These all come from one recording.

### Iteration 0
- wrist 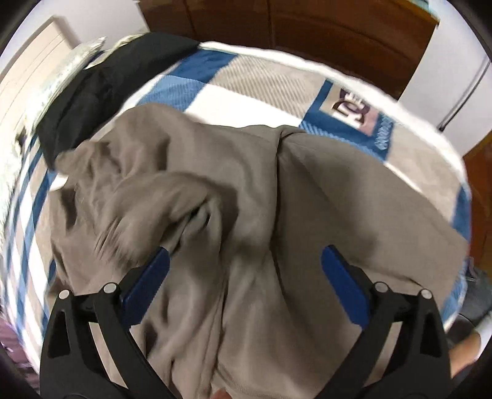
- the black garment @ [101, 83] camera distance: 10.9 in

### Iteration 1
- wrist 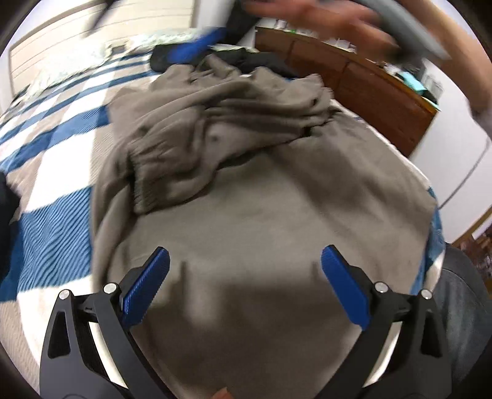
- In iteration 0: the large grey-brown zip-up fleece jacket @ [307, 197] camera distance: 7.3 in

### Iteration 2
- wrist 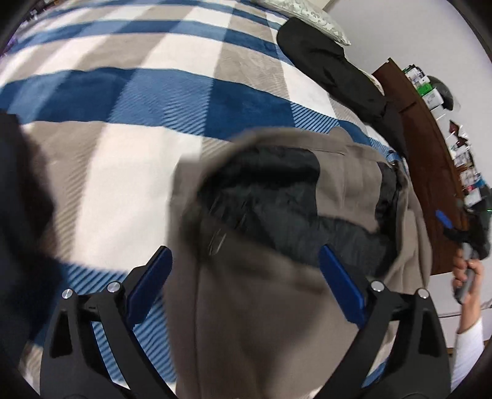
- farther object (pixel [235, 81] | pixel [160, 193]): pixel [235, 81]

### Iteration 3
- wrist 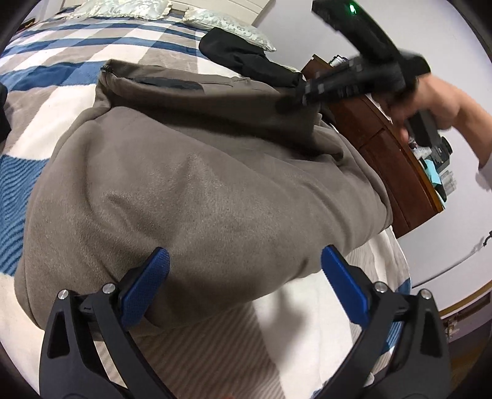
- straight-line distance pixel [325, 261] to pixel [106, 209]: 5.8 in

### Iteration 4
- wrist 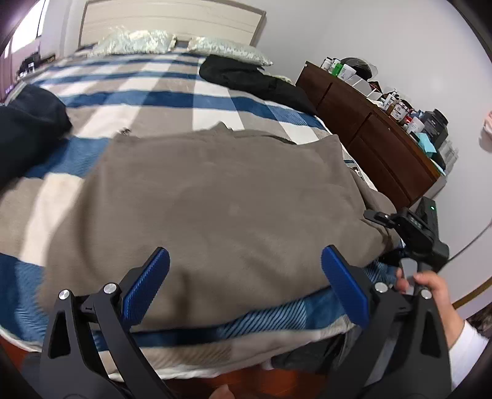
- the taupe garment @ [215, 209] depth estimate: 10.2 in
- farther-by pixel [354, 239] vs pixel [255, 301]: 2.5 in

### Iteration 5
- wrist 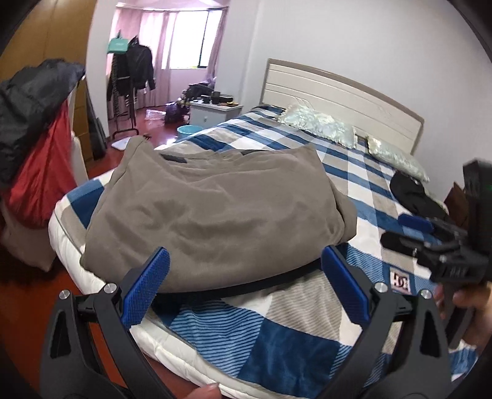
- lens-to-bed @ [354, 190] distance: 32.0 in
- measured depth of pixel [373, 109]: 57.1 in
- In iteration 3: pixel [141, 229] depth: 4.3 in
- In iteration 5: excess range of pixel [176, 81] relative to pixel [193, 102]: 64.1 in
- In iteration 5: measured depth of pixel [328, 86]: 60.6 in
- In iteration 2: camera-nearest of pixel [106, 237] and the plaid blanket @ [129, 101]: pixel [106, 237]
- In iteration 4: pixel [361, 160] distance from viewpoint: 36.3 in
